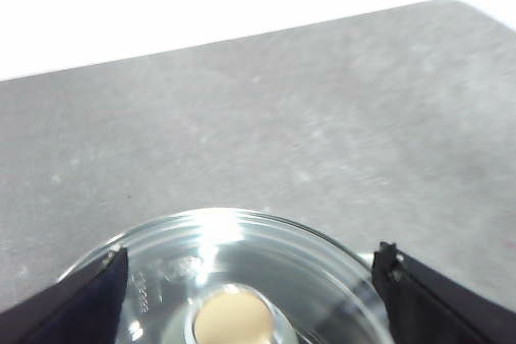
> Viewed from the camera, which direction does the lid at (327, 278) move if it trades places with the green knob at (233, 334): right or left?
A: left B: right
A
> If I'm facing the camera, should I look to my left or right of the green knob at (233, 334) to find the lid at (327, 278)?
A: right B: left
B
